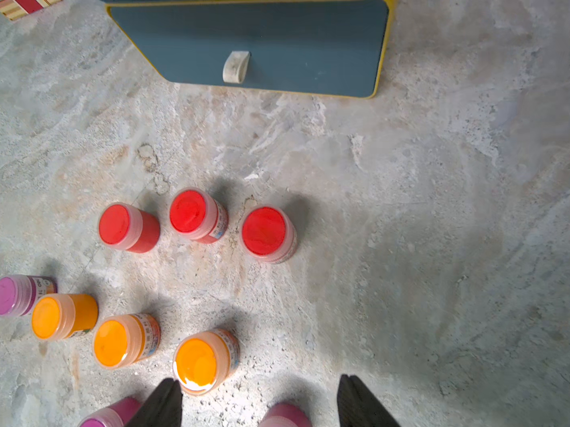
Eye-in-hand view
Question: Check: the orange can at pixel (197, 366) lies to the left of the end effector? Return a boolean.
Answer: True

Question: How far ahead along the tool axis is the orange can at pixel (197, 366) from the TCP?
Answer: 49 mm

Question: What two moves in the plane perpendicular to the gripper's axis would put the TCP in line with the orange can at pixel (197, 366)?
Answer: Left 34 mm, down 49 mm

